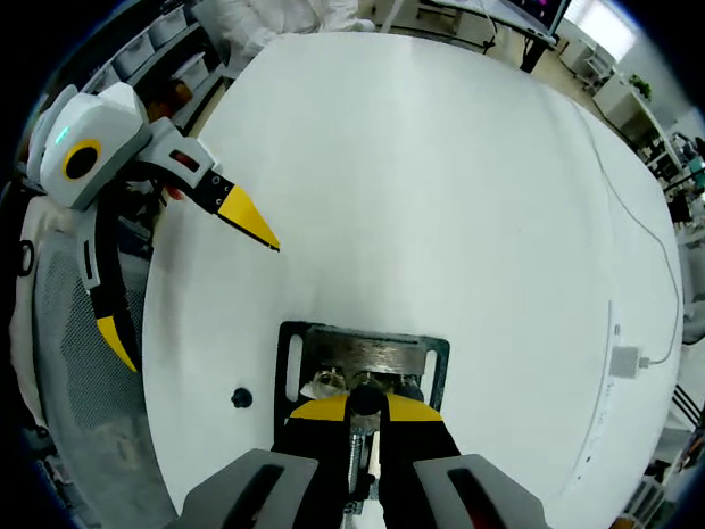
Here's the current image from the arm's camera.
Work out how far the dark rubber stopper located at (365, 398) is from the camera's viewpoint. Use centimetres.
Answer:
~11.3 cm
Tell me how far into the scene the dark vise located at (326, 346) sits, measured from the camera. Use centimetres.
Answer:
~14.1 cm
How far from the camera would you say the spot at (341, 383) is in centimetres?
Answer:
~13.0 cm
